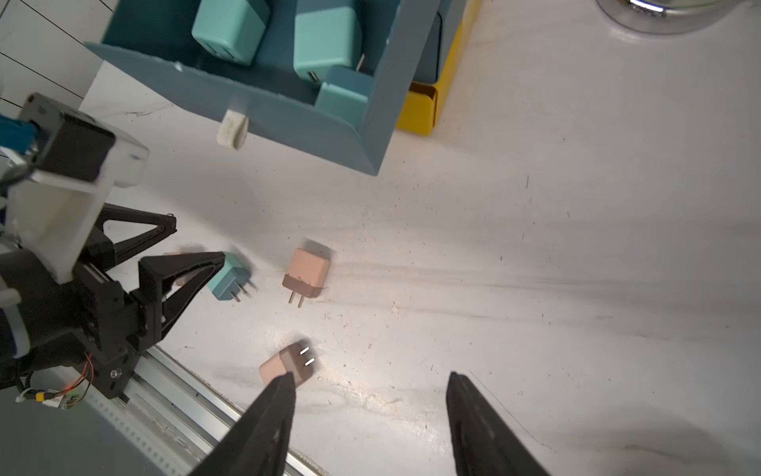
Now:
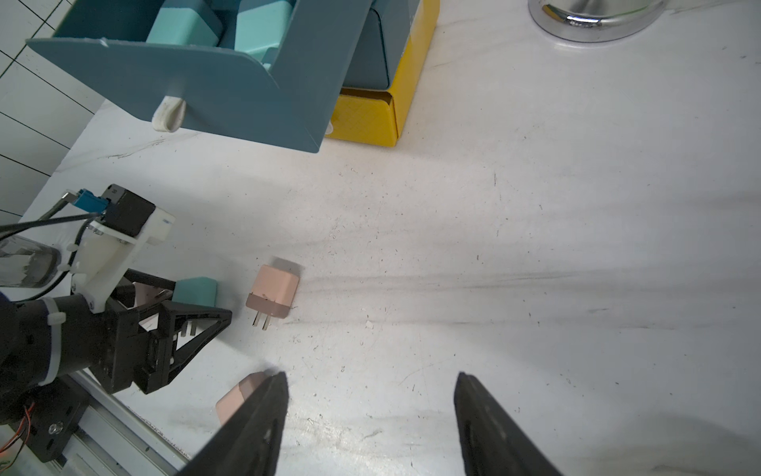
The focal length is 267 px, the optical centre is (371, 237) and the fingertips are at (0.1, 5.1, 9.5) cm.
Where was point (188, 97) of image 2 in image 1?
[252, 114]
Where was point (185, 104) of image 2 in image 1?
[248, 120]
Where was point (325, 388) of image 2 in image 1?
[353, 360]
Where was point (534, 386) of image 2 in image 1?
[537, 375]
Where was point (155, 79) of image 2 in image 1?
[223, 99]
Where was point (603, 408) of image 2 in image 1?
[593, 398]
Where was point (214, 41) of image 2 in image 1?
[262, 30]
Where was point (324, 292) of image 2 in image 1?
[353, 276]
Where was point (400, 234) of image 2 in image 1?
[428, 228]
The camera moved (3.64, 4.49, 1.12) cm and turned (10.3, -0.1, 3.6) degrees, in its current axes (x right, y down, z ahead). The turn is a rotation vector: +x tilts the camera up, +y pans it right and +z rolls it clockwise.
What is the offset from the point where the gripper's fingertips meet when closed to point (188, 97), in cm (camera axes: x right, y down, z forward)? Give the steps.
Match in image 1: (252, 114)
Lens distortion: small
Corrected for the turn = (252, 114) rotated by (-10.3, 0.1, -3.6) degrees = (254, 175)
Shift in y = 175 - 97 = 78 px
Pixels from centre = 175 - 237 = -62 px
Depth = (focal length * move down - pixels from centre * move ahead) / shift = (267 * 4.49 - (-62) * 1.12) / 78 = (1198.83 - (-69.44)) / 78 = 1268.27 / 78 = 16.3 cm
Right of the camera ≈ -11.2 cm
Down from the camera ≈ -8.0 cm
From the fingertips = (right, down, depth) - fingertips = (-11.2, -8.0, 16.3) - (0.1, 5.1, 9.5) = (-11.3, -13.1, 6.8) cm
Between the fingers? no
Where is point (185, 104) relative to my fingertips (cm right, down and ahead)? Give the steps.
Match in image 1: (248, 120)
Lens distortion: small
Corrected for the turn = (248, 120) rotated by (-10.3, 0.1, -3.6) degrees = (250, 181)
Shift in y = 181 - 104 = 77 px
Pixels from centre = 181 - 237 = -56 px
Depth = (focal length * move down - pixels from centre * move ahead) / shift = (267 * 4.49 - (-56) * 1.12) / 77 = (1198.83 - (-62.72)) / 77 = 1261.55 / 77 = 16.4 cm
Right of the camera ≈ -11.5 cm
Down from the camera ≈ -7.6 cm
From the fingertips = (right, down, depth) - fingertips = (-11.5, -7.6, 16.4) - (0.1, 5.1, 9.5) = (-11.6, -12.7, 6.9) cm
Between the fingers? no
